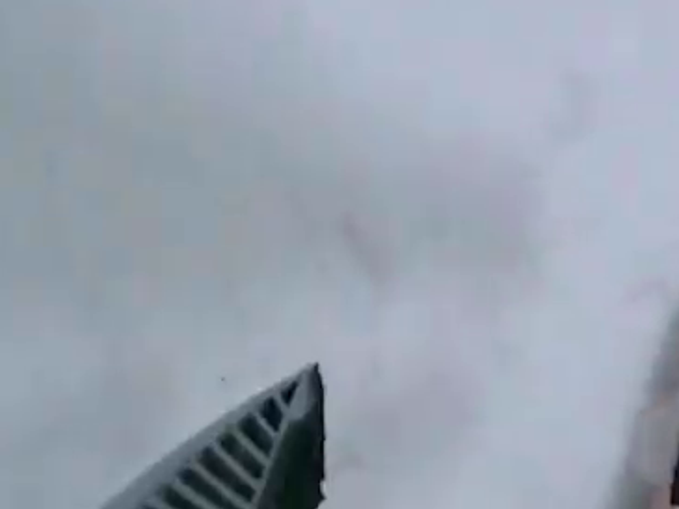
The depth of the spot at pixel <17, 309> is 5.8 in.
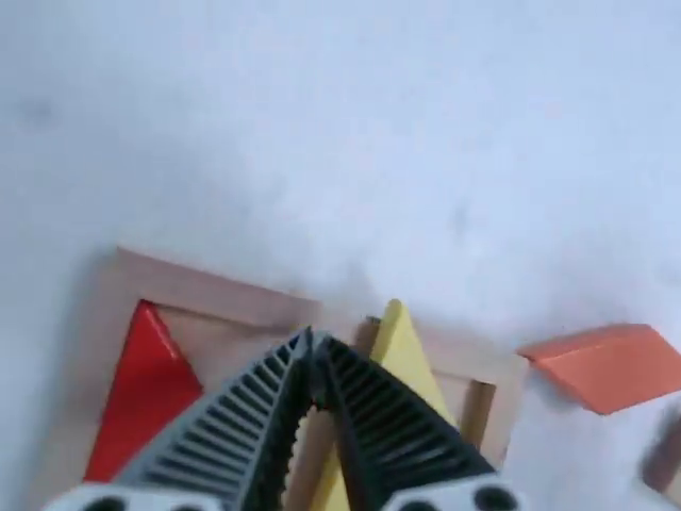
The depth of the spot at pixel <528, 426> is 6.4 in.
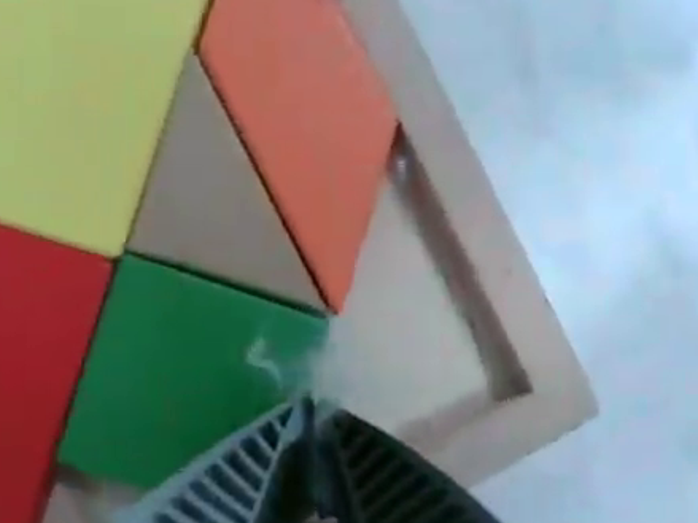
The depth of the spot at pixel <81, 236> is 4.5 in.
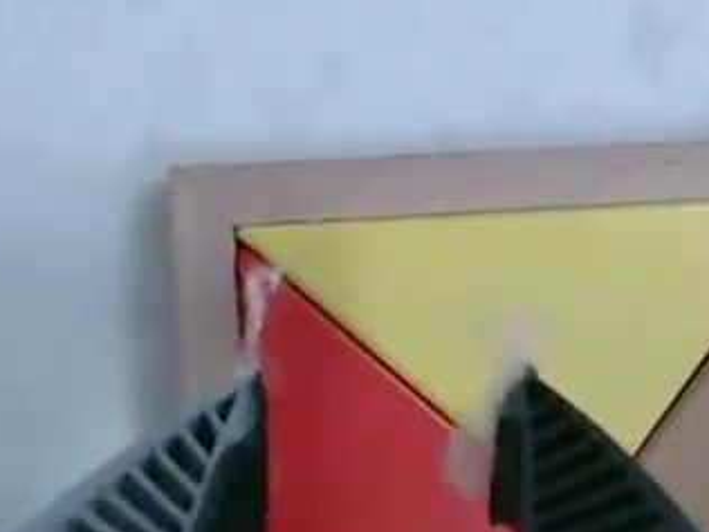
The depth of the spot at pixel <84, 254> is 6.0 in.
